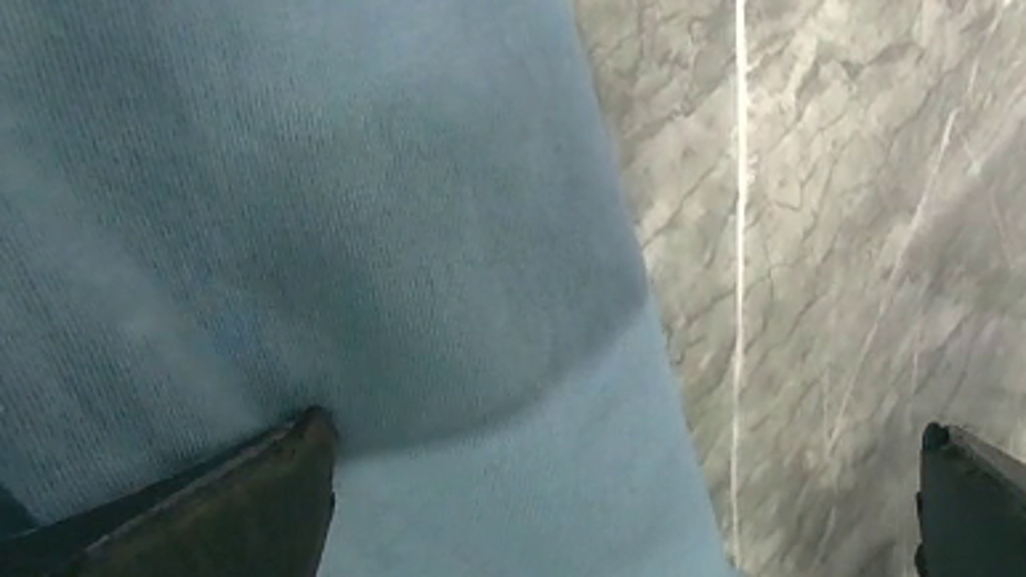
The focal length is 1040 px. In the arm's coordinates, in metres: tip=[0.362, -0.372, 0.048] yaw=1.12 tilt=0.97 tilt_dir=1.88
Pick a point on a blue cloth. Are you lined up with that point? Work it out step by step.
Blue cloth: pixel (211, 136)
Spot straight below the gripper: (507, 399)
Gap right in the picture ≈ -0.041 m
Gap up in the picture ≈ 0.044 m
Picture right, in the arm's axes = (cos(yaw), sin(yaw)) = (cos(1.12), sin(1.12)) = (0.436, 0.900)
Picture up, in the arm's axes = (-sin(yaw), cos(yaw)) = (-0.900, 0.436)
Move = gap right × picture right + gap up × picture up = -0.041 × (0.436, 0.900) + 0.044 × (-0.900, 0.436) = (-0.057, -0.018) m
Goal = tip + move = (0.362, -0.372) + (-0.057, -0.018) = (0.305, -0.390) m
Distance to move = √((-0.057)² + (-0.018)²) = 0.060 m
Lined up (within 0.02 m)? 0.060 ≥ 0.02, so no
